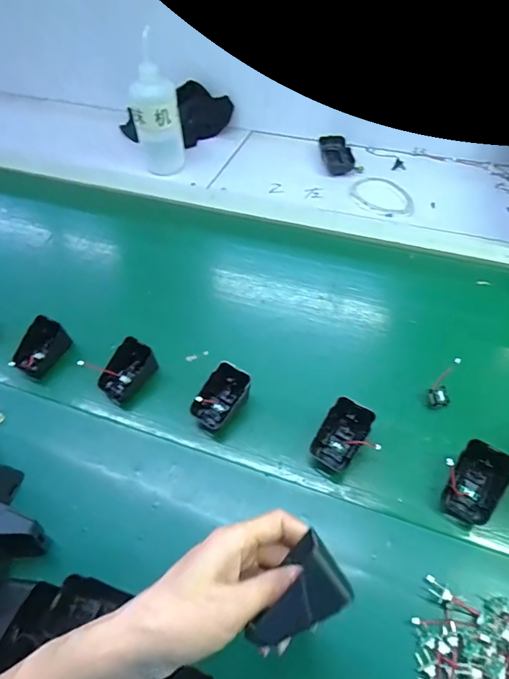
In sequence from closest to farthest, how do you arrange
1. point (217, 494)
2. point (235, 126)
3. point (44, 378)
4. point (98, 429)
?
point (217, 494)
point (98, 429)
point (44, 378)
point (235, 126)

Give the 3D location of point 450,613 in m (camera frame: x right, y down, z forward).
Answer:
(0.156, 0.218, 0.340)

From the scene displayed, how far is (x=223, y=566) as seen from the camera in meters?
0.261

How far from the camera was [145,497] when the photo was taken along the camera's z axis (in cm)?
41.3

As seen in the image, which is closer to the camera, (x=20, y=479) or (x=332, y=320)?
(x=20, y=479)

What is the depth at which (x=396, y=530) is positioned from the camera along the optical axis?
0.395 m

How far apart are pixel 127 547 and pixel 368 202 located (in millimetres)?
619

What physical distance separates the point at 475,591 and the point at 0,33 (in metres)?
1.512

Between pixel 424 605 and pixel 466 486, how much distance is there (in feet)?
0.384

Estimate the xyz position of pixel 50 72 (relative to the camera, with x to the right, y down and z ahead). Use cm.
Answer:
(-57.4, -75.1, 120.0)

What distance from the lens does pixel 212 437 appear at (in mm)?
464

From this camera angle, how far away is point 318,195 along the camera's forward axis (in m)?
0.751

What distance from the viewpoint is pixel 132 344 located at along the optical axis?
1.635 ft

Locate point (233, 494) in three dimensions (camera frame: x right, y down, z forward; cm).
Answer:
(-2.0, 15.0, 41.3)

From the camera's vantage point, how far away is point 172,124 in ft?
2.493

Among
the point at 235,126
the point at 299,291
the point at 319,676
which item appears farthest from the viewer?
the point at 235,126

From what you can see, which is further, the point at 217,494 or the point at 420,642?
the point at 217,494

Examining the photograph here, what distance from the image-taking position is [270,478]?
1.365 feet

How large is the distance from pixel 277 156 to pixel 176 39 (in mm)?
292

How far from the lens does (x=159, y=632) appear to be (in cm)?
23.6

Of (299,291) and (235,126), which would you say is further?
(235,126)

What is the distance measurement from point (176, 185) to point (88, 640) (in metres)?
0.707

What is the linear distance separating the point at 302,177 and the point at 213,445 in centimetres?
56.7
